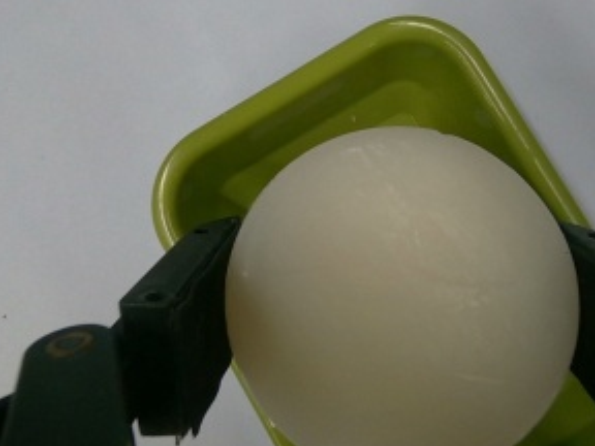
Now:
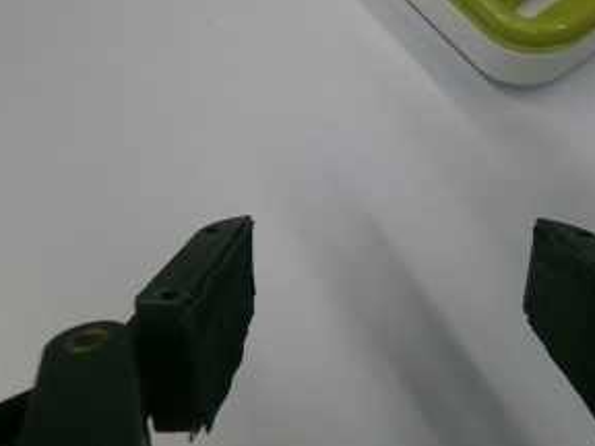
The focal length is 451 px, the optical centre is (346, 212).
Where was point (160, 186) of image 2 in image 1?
out of view
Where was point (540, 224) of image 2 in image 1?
on the gripper
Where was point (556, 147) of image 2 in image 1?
out of view
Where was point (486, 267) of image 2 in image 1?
out of view
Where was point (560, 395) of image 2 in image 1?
out of view
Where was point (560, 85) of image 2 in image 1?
out of view
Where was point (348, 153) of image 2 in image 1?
out of view
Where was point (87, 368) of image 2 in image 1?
on the gripper
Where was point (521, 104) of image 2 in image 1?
out of view
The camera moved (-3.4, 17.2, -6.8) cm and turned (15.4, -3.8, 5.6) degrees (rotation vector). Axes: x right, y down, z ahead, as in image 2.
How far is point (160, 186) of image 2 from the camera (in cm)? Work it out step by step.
Match in image 1: out of view, so can't triangulate
Estimated depth ≈ 18.5 cm
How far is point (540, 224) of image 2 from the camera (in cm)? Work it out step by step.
Match in image 1: it moves with the camera, so can't triangulate
Estimated depth ≈ 9.4 cm
